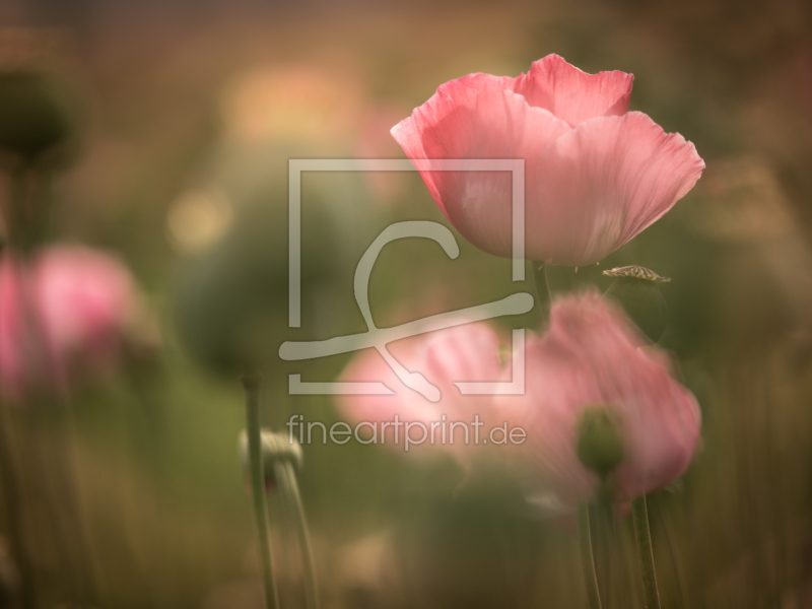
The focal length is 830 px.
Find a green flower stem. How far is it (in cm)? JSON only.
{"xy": [541, 286], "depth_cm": 26.1}
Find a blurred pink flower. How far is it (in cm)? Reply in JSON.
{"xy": [559, 155], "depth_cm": 25.2}
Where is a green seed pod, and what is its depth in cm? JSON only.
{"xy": [640, 298], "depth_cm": 25.6}
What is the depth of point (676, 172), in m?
0.252
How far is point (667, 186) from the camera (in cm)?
25.3
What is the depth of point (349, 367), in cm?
34.8
